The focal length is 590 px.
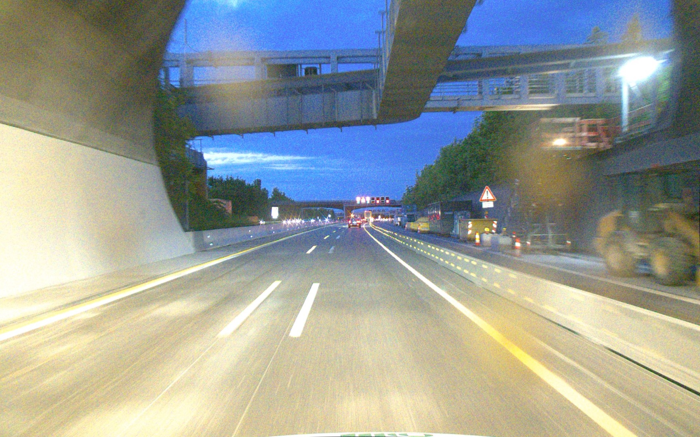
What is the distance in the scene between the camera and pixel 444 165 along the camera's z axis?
2969 inches

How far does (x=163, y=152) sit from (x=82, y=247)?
19.7 feet

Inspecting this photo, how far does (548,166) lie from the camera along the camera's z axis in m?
29.4

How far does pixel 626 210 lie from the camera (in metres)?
15.7

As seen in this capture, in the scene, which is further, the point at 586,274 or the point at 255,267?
the point at 255,267

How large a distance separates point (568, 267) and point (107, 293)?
42.7 feet

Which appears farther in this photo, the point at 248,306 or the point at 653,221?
the point at 653,221

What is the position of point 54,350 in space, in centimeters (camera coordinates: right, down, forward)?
(-343, 147, 668)

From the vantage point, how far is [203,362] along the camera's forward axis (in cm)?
619

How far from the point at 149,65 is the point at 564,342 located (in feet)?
38.0

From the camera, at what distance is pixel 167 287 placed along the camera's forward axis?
41.6 ft

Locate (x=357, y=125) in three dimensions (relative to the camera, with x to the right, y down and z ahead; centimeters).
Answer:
(8, -354, 2440)

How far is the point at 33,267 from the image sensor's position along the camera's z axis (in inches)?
459

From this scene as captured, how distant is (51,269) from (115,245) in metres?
3.54

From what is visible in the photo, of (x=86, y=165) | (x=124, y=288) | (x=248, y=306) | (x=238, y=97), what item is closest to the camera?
(x=248, y=306)

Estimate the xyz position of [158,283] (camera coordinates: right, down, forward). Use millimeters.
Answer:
(-4467, 1479, 13340)

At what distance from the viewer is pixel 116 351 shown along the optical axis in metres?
6.66

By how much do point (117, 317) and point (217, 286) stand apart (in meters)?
4.14

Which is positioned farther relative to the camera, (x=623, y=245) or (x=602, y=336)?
(x=623, y=245)

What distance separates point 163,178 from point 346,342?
48.4ft

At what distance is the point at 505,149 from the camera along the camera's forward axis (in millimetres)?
44084

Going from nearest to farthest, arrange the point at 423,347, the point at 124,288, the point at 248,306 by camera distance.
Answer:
1. the point at 423,347
2. the point at 248,306
3. the point at 124,288

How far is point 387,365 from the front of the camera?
20.1 feet
